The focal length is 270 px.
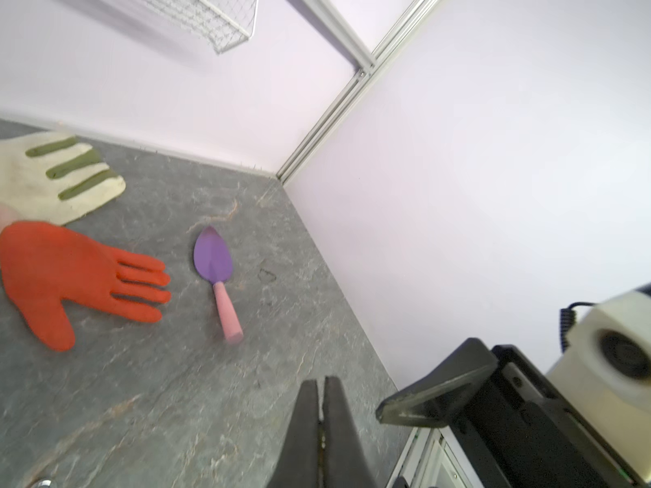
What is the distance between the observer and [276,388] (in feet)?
1.438

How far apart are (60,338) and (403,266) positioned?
25.54 inches

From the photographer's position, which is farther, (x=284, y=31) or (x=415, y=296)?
(x=415, y=296)

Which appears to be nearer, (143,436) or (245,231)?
(143,436)

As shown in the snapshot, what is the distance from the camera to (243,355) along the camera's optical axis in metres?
0.429

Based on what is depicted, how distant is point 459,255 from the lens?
25.61 inches

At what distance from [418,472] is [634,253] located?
1.813 ft

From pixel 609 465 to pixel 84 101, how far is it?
688 mm

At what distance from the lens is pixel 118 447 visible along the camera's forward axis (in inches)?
10.74

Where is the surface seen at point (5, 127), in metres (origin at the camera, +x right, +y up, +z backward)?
(-0.446, 0.152, -0.362)

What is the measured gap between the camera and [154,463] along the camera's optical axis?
0.286 m

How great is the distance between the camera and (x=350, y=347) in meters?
0.631

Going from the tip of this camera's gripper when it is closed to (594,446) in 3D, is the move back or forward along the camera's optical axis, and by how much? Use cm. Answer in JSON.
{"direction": "forward", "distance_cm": 4.7}

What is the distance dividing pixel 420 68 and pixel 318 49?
25.6 cm

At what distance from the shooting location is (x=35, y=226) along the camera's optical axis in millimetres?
304

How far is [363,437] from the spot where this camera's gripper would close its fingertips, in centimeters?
50.8

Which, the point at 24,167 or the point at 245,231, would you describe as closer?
the point at 24,167

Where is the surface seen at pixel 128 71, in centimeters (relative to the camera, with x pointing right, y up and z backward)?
(-32.9, 26.8, -44.1)

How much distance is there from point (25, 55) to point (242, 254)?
0.407 m

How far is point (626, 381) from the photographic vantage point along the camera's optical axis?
0.119 meters

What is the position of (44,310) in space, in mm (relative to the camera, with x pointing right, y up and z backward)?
(-297, -66, -278)

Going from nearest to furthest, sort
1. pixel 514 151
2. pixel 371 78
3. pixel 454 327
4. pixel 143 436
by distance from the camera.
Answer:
1. pixel 143 436
2. pixel 514 151
3. pixel 454 327
4. pixel 371 78

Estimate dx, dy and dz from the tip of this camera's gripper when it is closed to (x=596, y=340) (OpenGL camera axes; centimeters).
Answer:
(12.4, 0.9, -3.2)

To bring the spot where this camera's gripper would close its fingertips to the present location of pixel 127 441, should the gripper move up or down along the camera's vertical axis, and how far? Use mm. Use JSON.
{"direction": "down", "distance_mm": 143}

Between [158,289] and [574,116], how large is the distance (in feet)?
2.581

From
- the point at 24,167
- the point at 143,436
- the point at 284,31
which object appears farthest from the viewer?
the point at 284,31

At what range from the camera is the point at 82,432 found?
0.856 feet
